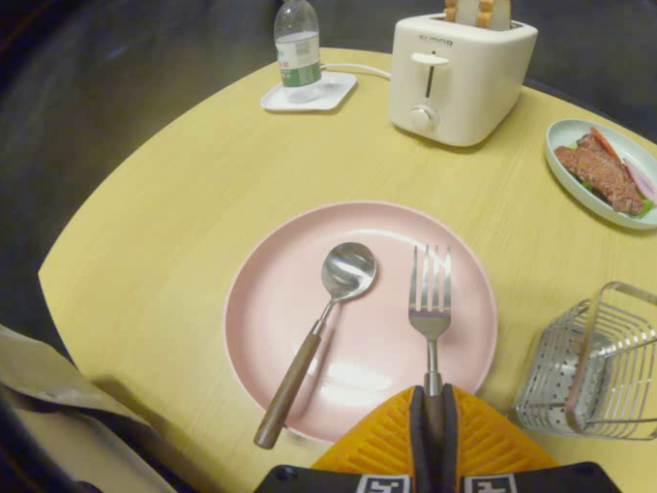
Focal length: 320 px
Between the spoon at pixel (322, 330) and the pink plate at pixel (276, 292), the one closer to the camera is the spoon.
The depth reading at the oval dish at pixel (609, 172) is 9.3 inches.
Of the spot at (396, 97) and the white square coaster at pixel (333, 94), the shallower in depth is the spot at (396, 97).
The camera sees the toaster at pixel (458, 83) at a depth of 10.2 inches.
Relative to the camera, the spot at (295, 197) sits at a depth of 13.6 inches.
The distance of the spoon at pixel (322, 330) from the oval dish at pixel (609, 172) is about 13.7 inches.
